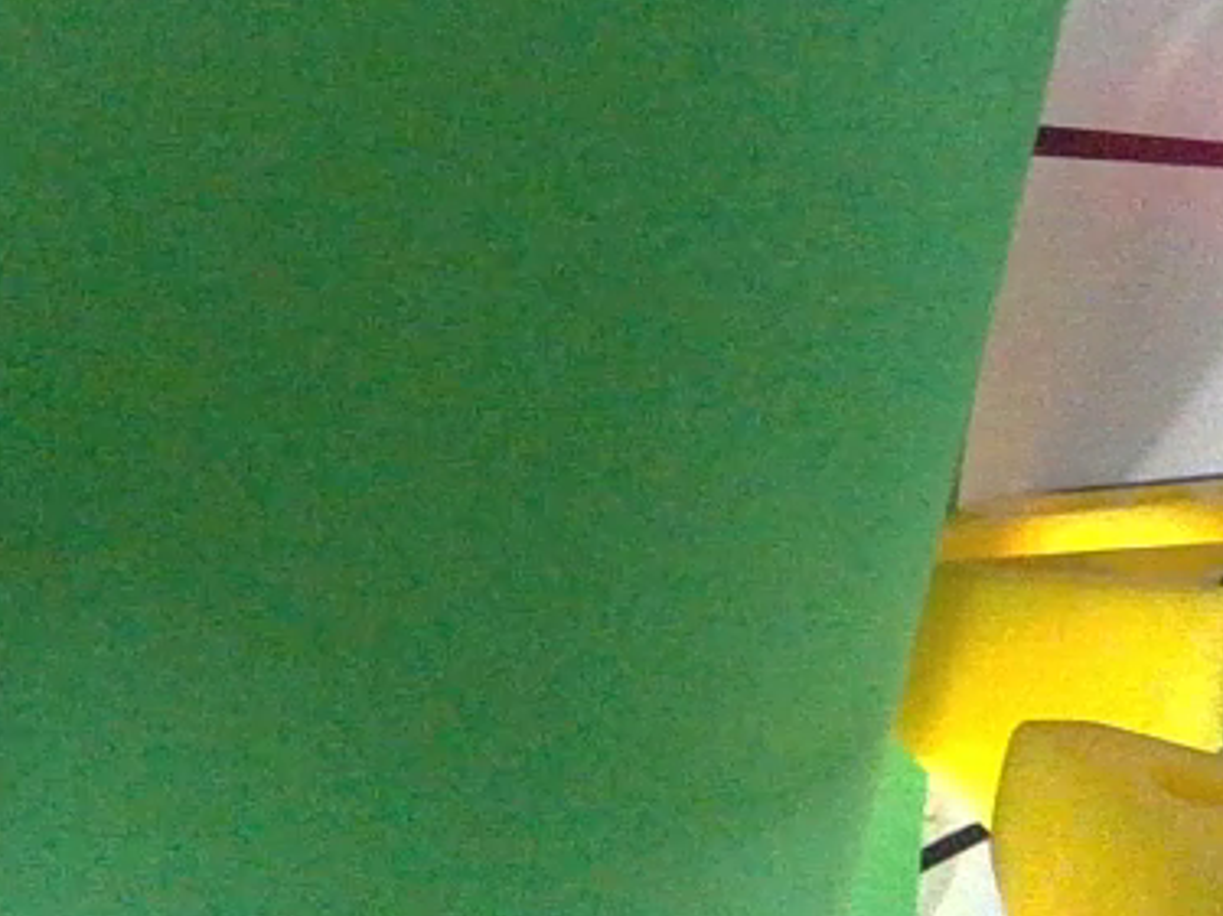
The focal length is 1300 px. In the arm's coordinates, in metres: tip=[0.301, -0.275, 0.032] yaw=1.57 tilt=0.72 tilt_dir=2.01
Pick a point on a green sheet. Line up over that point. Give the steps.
Green sheet: at (233, 132)
Spot straight below the gripper: (343, 694)
Error right in the image ≈ -0.008 m
Error up in the image ≈ 0.047 m
Image right, in the arm's axes = (cos(yaw), sin(yaw)) = (cos(1.57), sin(1.57)) = (0.001, 1.000)
Image up, in the arm's axes = (-sin(yaw), cos(yaw)) = (-1.000, 0.001)
Move = error right × image right + error up × image up = -0.008 × (0.001, 1.000) + 0.047 × (-1.000, 0.001) = (-0.047, -0.008) m
Goal = tip + move = (0.301, -0.275) + (-0.047, -0.008) = (0.254, -0.283) m
Length of the move = √((-0.047)² + (-0.008)²) = 0.048 m
Lined up before the move (within 0.02 m)? 0.048 ≥ 0.02, so no
